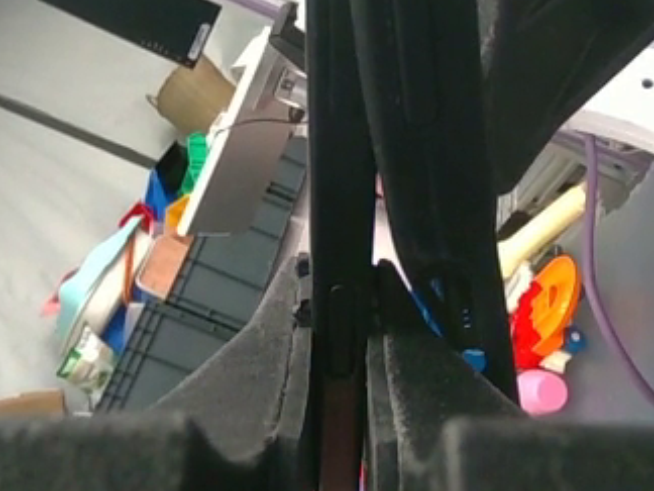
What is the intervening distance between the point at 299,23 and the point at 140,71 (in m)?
3.038

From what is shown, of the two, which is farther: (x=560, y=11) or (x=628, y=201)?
(x=628, y=201)

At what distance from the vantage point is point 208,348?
2.468 meters

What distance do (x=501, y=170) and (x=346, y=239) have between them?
61 mm

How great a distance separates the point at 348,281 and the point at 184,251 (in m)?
2.537

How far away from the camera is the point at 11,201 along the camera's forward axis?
283.4 cm

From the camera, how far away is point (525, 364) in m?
0.841

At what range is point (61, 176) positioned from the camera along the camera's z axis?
117.33 inches

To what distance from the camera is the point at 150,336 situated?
2.413 m

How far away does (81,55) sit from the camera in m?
3.303

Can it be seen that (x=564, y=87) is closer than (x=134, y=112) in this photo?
Yes

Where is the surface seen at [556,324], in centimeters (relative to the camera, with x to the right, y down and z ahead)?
(22.9, 7.7, 79.3)

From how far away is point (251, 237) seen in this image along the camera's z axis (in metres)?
2.764

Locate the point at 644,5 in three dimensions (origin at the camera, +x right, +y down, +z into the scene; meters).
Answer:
(0.078, -0.059, 0.186)

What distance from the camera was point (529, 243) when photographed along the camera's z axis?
3.229 ft

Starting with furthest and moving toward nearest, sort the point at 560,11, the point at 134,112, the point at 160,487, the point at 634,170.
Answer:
1. the point at 134,112
2. the point at 634,170
3. the point at 560,11
4. the point at 160,487

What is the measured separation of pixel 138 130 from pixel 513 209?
2.399 m

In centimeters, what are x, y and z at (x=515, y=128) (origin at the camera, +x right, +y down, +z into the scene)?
(3.8, -2.4, 15.8)

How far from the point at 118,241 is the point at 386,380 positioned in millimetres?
2626

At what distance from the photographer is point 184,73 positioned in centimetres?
320.2

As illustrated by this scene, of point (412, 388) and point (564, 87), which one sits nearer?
point (412, 388)

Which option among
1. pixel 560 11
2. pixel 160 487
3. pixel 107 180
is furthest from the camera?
pixel 107 180

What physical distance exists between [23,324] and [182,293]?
527mm
